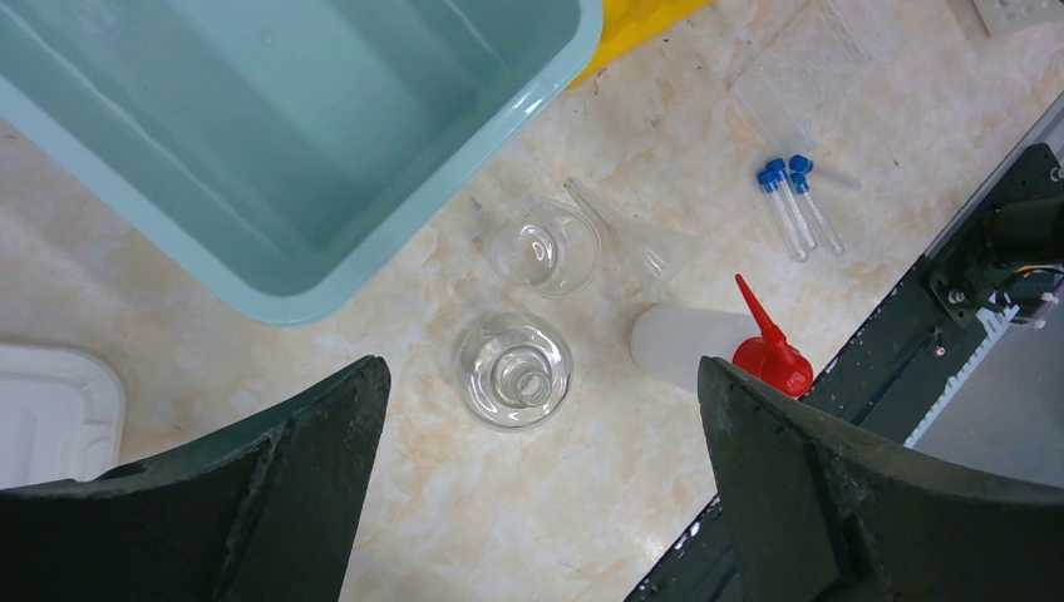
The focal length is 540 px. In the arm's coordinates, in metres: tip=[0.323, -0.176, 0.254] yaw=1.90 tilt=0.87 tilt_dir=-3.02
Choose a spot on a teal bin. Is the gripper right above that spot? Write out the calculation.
Teal bin: pixel (275, 126)
Spot straight below the gripper: (459, 321)
Offset right in the picture ~ -0.118 m
Offset up in the picture ~ 0.125 m
Picture right, in the arm's axes = (cos(yaw), sin(yaw)) = (cos(1.90), sin(1.90)) = (-0.323, 0.946)
Picture up, in the arm's axes = (-sin(yaw), cos(yaw)) = (-0.946, -0.323)
Move = offset right * picture right + offset up * picture up = -0.118 * (-0.323, 0.946) + 0.125 * (-0.946, -0.323) = (-0.080, -0.152) m
New position = tip + move = (0.323, -0.176) + (-0.080, -0.152) = (0.243, -0.328) m
Distance to move = sqrt((-0.080)**2 + (-0.152)**2) = 0.172 m
Lined up (within 0.02 m)? 0.172 >= 0.02, so no
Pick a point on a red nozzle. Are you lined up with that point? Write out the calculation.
Red nozzle: pixel (766, 356)
Spot straight below the gripper: (459, 321)
Offset right in the picture ~ 0.156 m
Offset up in the picture ~ -0.014 m
Picture right, in the arm's axes = (cos(yaw), sin(yaw)) = (cos(1.90), sin(1.90)) = (-0.323, 0.946)
Picture up, in the arm's axes = (-sin(yaw), cos(yaw)) = (-0.946, -0.323)
Move = offset right * picture right + offset up * picture up = 0.156 * (-0.323, 0.946) + (-0.014) * (-0.946, -0.323) = (-0.037, 0.152) m
New position = tip + move = (0.323, -0.176) + (-0.037, 0.152) = (0.286, -0.024) m
Distance to move = sqrt((-0.037)**2 + 0.152**2) = 0.156 m
Lined up (within 0.02 m)? 0.156 >= 0.02, so no
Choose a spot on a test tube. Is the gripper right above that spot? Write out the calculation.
Test tube: pixel (826, 232)
Spot straight below the gripper: (459, 321)
Offset right in the picture ~ 0.318 m
Offset up in the picture ~ 0.074 m
Picture right, in the arm's axes = (cos(yaw), sin(yaw)) = (cos(1.90), sin(1.90)) = (-0.323, 0.946)
Picture up, in the arm's axes = (-sin(yaw), cos(yaw)) = (-0.946, -0.323)
Move = offset right * picture right + offset up * picture up = 0.318 * (-0.323, 0.946) + 0.074 * (-0.946, -0.323) = (-0.173, 0.277) m
New position = tip + move = (0.323, -0.176) + (-0.173, 0.277) = (0.150, 0.101) m
Distance to move = sqrt((-0.173)**2 + 0.277**2) = 0.327 m
Lined up (within 0.02 m)? 0.327 >= 0.02, so no
